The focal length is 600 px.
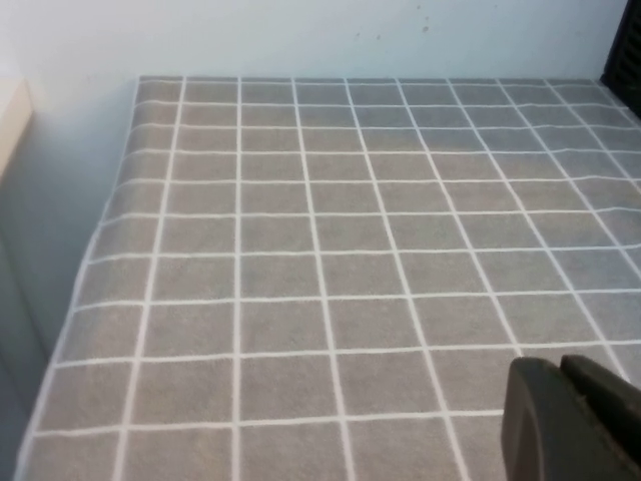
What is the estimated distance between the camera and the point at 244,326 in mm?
335

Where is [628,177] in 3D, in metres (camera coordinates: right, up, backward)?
(0.246, 0.056, -0.481)

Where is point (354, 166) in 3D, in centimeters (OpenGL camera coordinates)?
(2.9, 6.4, -47.1)

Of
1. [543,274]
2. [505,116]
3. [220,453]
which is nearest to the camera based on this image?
[220,453]

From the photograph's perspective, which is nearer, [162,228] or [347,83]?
[162,228]

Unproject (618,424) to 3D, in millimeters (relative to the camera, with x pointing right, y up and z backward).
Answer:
(43, -25, -87)

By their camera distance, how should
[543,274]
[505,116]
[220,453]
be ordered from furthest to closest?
[505,116] → [543,274] → [220,453]

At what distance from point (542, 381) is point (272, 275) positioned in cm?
27.7

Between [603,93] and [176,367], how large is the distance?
0.509m

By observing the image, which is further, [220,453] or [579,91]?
[579,91]

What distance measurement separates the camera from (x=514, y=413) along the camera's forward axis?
0.106m

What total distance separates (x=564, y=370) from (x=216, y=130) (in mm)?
435

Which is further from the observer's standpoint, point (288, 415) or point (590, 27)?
point (590, 27)

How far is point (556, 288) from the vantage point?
14.67 inches

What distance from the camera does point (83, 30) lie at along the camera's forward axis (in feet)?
1.751

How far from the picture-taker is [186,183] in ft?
1.442

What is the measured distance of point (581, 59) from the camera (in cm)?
61.8

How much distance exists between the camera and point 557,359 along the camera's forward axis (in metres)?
0.328

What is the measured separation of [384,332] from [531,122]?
0.306m

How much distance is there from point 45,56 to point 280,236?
1.012 feet

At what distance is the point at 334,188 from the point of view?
0.446 metres

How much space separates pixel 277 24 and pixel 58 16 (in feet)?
0.619

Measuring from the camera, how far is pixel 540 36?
1.956 ft
